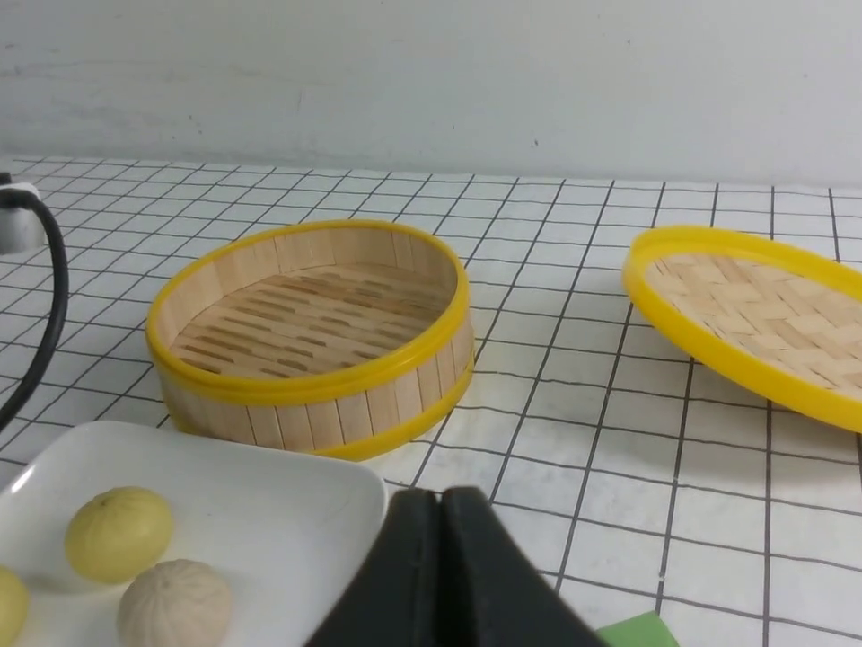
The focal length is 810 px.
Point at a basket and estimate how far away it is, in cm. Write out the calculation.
Location: (312, 333)
Endpoints: (147, 340), (473, 340)
Apparent size = 473 - 147 = 326 px
Physical size ≈ 20.8 cm
Distance = focal length · physical size / apparent size = 810 · 20.8 / 326 = 51.7 cm
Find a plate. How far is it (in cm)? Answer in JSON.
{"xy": [280, 510], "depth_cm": 45.8}
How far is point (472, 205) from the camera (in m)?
0.789
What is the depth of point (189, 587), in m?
0.373
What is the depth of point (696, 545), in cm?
42.1
